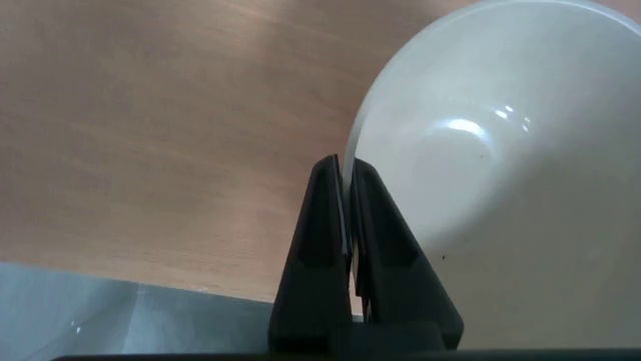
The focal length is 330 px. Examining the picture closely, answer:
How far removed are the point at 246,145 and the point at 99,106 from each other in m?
0.069

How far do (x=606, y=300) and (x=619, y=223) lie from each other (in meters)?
0.034

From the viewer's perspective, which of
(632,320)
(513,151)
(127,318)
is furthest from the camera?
(127,318)

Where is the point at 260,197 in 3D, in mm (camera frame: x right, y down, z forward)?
(-29, 6, 160)

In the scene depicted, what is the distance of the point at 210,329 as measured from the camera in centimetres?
85.7

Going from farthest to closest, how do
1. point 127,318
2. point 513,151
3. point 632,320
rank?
point 127,318
point 513,151
point 632,320

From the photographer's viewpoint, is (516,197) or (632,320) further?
(516,197)

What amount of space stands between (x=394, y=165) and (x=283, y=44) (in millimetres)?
75

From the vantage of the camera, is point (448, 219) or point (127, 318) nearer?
point (448, 219)

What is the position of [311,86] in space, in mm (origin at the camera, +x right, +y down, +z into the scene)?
(-3, -44, 148)

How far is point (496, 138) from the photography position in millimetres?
163

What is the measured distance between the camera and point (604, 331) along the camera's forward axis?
130mm

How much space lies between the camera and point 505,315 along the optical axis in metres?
0.149

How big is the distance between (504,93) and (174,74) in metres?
0.151

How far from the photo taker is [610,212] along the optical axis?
0.145m

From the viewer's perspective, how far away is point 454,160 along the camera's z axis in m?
0.162

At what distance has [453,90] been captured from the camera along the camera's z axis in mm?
148

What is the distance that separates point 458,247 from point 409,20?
0.383 feet

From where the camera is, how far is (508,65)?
0.461 ft

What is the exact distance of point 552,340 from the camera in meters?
0.138

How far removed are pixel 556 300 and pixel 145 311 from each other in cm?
92.0

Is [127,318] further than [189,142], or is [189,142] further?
[127,318]

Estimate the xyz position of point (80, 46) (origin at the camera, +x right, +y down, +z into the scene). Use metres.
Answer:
(-0.105, -0.061, 0.142)
